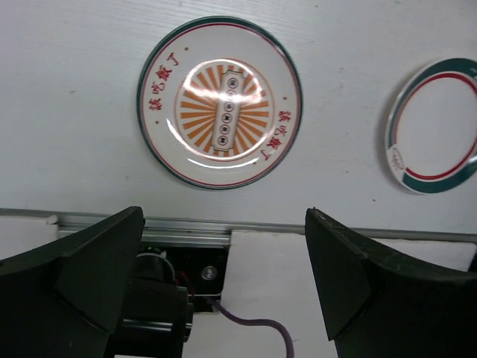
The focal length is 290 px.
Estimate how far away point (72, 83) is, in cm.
30.0
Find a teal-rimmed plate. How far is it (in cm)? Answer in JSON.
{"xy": [440, 127], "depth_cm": 40.0}
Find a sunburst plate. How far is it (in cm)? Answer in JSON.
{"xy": [220, 103], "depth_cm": 32.4}
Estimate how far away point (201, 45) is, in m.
0.302
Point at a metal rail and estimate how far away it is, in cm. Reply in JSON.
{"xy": [298, 227], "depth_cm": 40.1}
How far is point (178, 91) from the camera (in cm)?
31.3
